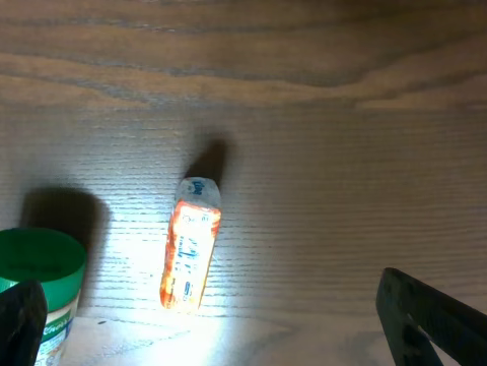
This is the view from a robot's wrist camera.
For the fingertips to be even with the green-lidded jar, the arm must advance 97 mm.
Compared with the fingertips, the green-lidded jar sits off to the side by 117 mm to the left.
